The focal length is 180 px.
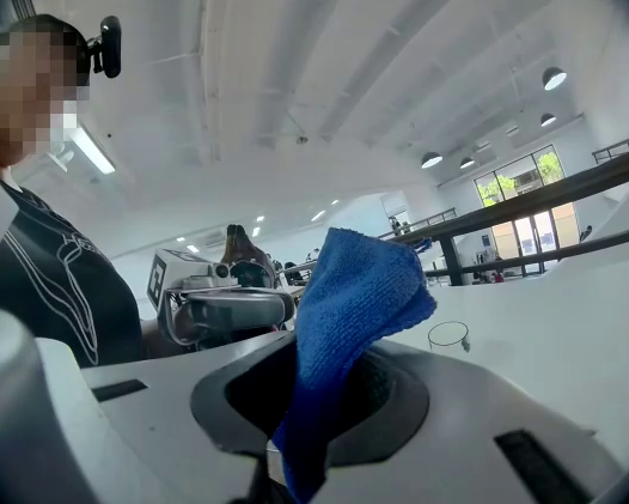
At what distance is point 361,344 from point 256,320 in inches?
4.58

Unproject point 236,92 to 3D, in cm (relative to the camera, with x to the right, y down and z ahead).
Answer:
(-123.2, -248.5, 212.0)

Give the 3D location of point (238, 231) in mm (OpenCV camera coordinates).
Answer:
(-776, -205, 1755)

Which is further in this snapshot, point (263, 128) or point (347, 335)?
point (263, 128)

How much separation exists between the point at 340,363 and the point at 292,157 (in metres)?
4.570

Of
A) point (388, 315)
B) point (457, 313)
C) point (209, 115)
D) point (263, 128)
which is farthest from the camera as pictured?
point (263, 128)

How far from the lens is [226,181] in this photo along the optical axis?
3651 mm

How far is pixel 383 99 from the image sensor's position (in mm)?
3137

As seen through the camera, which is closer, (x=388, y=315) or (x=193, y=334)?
(x=388, y=315)

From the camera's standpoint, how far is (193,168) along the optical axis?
315.0cm

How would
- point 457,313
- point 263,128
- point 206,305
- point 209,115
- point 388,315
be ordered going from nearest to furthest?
point 388,315 → point 206,305 → point 457,313 → point 209,115 → point 263,128

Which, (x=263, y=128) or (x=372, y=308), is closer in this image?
(x=372, y=308)

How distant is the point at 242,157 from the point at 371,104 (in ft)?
10.264

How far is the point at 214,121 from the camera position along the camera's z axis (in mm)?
2341

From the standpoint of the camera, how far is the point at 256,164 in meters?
3.731

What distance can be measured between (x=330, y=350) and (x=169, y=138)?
3.813 m

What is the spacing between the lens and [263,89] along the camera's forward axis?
7.342ft

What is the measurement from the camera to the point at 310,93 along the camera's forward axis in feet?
8.830

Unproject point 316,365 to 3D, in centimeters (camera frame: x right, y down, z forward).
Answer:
(0.1, 5.8, 8.4)

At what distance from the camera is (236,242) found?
1678 millimetres

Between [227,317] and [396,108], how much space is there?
16.947 ft

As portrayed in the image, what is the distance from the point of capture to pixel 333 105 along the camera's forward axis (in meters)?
3.128

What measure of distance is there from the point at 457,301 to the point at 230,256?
5.581ft
